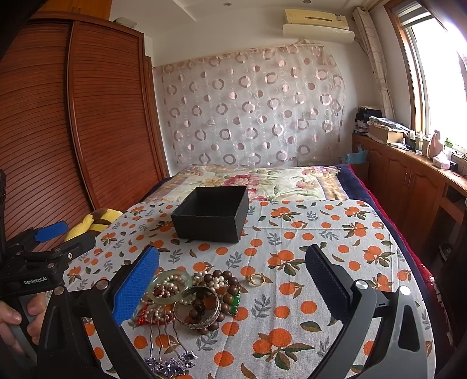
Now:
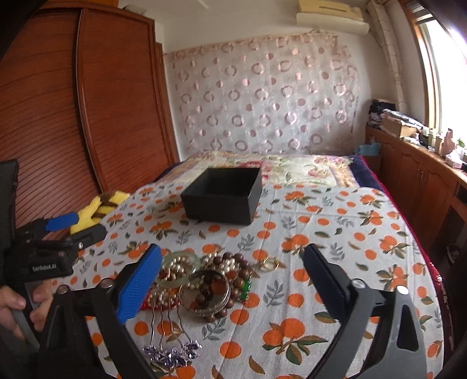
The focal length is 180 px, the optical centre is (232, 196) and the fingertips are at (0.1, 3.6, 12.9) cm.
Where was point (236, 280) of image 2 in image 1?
[226, 295]
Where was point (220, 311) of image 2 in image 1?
[212, 324]
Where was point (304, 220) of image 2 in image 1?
[290, 236]
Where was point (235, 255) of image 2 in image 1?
[224, 273]
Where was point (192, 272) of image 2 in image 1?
[185, 289]
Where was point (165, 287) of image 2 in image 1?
[160, 304]
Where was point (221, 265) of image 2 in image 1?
[211, 282]
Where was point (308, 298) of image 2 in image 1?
[294, 310]
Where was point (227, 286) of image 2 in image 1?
[217, 302]
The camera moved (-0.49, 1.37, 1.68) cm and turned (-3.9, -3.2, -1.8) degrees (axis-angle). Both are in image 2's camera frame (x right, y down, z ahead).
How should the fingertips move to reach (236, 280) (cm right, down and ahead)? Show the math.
Same point in image 1: (226, 295)
Lens distortion: too large to triangulate
Depth ≈ 19.8 cm
Right of the camera ≈ 0.5 cm
Down from the camera ≈ 9.9 cm
From the fingertips = (right, down, depth) − fingertips = (0.5, 9.9, 19.8) − (0.1, 3.6, 12.9) = (0.4, 6.3, 6.9) cm
Between the fingers? no
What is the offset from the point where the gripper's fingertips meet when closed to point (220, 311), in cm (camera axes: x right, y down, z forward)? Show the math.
Same point in image 1: (212, 324)
Lens distortion: too large to triangulate
Depth ≈ 16.4 cm
Right of the camera ≈ -1.3 cm
Down from the camera ≈ 12.2 cm
From the fingertips = (right, down, depth) − fingertips = (-1.3, 12.2, 16.4) − (0.1, 3.6, 12.9) = (-1.4, 8.6, 3.5) cm
Between the fingers? no
